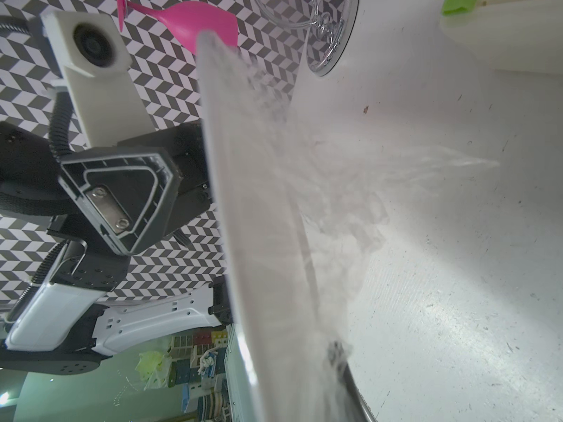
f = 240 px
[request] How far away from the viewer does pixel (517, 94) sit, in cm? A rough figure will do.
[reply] Roughly 18cm
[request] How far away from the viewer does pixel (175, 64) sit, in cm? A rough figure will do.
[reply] Roughly 53cm
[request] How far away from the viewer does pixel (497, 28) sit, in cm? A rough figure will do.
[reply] Roughly 14cm
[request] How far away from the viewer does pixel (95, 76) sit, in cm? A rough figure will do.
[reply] Roughly 16cm
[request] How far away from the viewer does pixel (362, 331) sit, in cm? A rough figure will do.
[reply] Roughly 28cm
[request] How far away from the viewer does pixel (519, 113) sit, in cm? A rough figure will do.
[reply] Roughly 18cm
